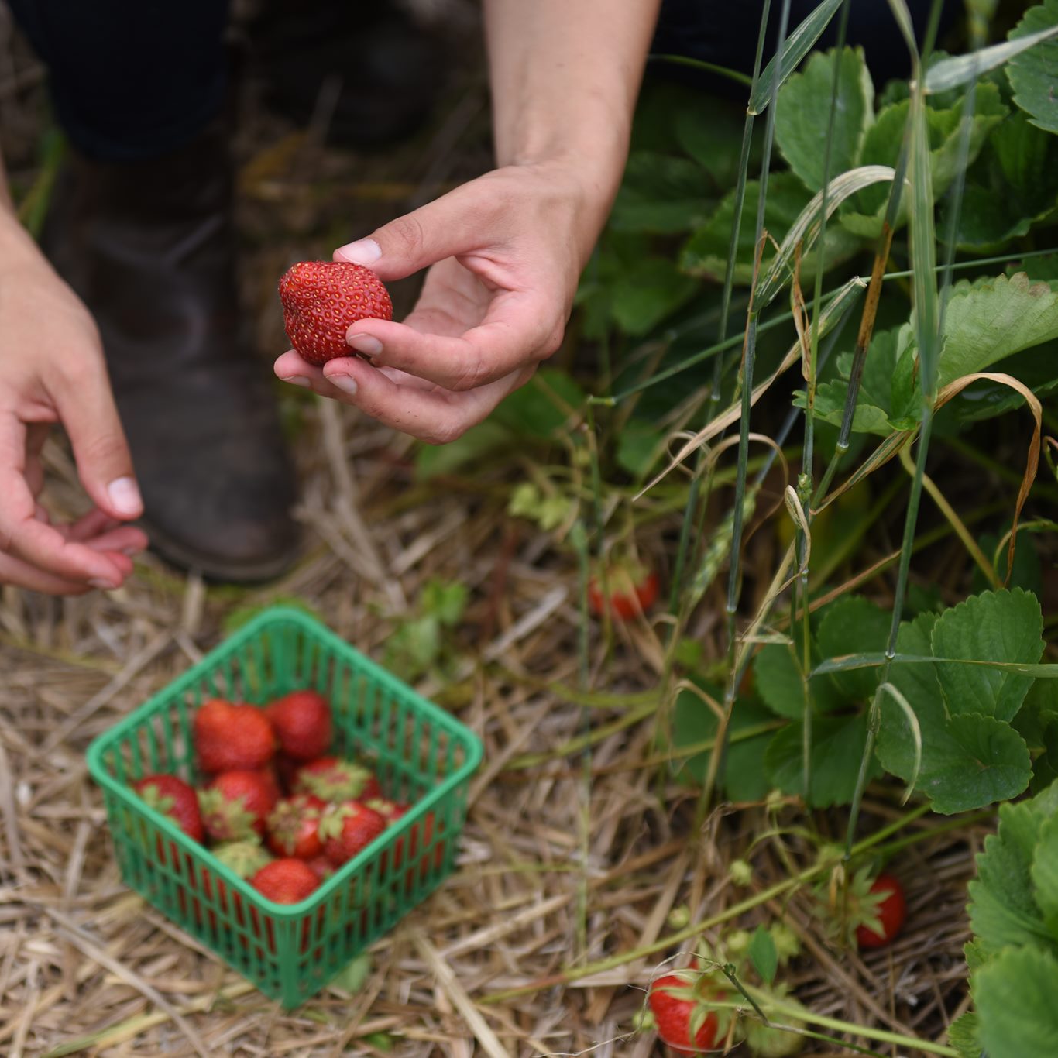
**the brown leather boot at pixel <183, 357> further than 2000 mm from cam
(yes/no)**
no

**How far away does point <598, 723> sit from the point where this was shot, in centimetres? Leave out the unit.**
81.7

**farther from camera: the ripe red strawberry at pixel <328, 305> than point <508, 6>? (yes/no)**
no

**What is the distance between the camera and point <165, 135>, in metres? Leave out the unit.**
0.864

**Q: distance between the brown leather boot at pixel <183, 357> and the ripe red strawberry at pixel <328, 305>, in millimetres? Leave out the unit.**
320

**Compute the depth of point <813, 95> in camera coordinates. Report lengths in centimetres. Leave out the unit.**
69.8

